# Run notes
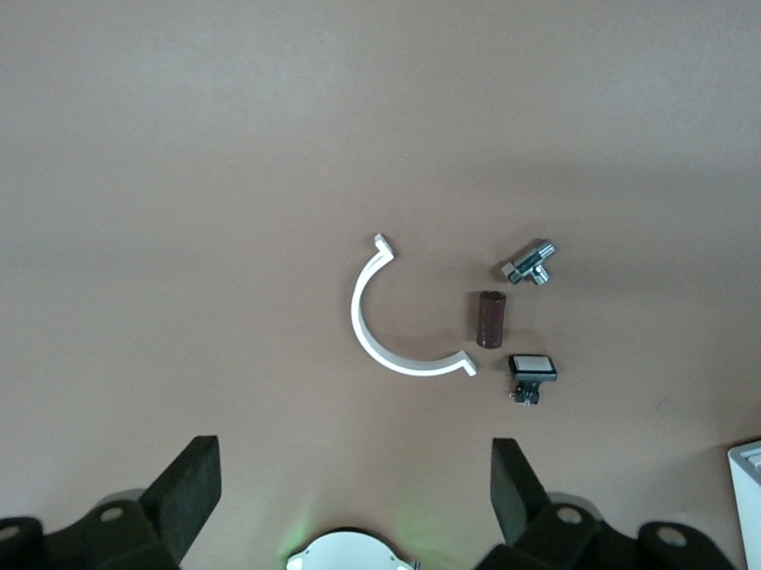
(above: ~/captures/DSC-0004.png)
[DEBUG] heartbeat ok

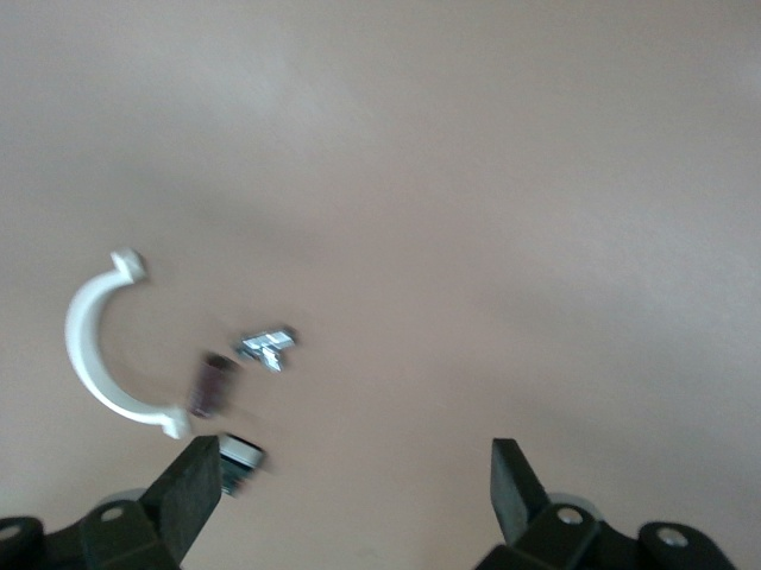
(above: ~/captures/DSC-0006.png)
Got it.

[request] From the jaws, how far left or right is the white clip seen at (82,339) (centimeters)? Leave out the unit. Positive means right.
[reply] -30.7
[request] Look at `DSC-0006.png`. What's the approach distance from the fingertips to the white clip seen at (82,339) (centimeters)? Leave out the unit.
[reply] 31.4
